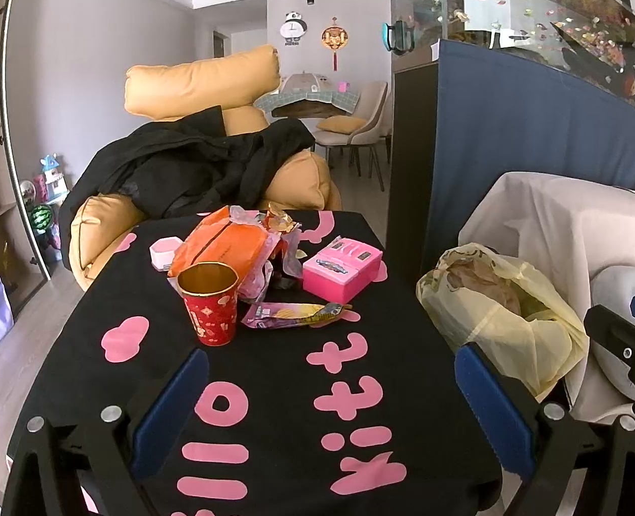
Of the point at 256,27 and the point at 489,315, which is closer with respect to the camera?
the point at 489,315

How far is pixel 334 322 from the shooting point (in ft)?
1.299

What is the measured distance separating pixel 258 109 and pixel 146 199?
26.32 inches

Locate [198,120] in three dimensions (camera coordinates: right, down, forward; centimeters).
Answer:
(-42.0, -48.3, 95.6)

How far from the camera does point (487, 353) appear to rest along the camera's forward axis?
0.341 meters

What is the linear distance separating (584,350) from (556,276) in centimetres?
14.4

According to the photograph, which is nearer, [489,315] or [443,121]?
[489,315]

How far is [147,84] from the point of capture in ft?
3.054

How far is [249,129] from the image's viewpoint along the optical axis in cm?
105.5

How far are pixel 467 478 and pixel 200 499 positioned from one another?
235 millimetres

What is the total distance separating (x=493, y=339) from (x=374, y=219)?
175.9 centimetres

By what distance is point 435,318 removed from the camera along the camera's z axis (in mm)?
416

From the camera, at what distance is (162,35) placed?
8.892ft

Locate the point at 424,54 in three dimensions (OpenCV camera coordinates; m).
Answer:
(0.233, -0.458, 0.554)

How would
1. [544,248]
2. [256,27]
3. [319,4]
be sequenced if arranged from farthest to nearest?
[256,27] > [319,4] > [544,248]

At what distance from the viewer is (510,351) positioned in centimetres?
32.7

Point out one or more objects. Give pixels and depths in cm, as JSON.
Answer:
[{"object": "counter", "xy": [283, 422], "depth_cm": 26.6}, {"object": "red cup", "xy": [209, 302], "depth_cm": 31.2}]

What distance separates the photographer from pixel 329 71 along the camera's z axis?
3.846m
